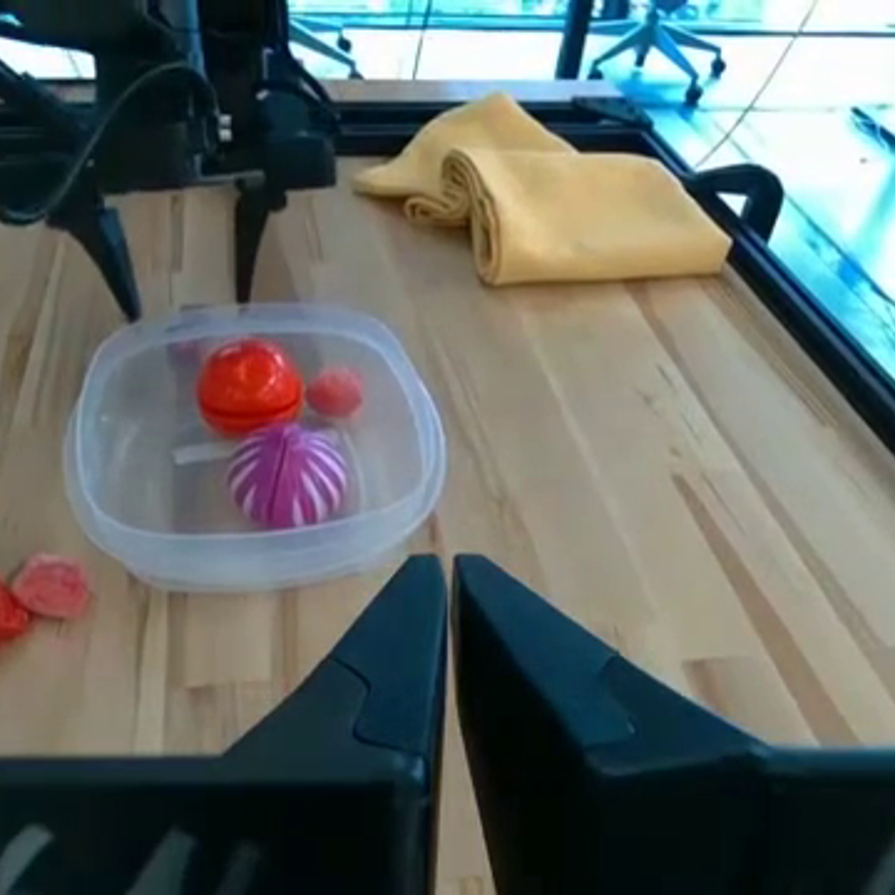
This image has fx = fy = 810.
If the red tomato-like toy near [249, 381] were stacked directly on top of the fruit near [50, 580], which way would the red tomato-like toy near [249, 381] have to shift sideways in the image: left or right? left
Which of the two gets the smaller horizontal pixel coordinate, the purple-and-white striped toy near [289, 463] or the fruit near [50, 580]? the fruit
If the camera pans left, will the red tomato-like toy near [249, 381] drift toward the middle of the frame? yes
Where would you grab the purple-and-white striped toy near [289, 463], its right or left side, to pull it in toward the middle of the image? right
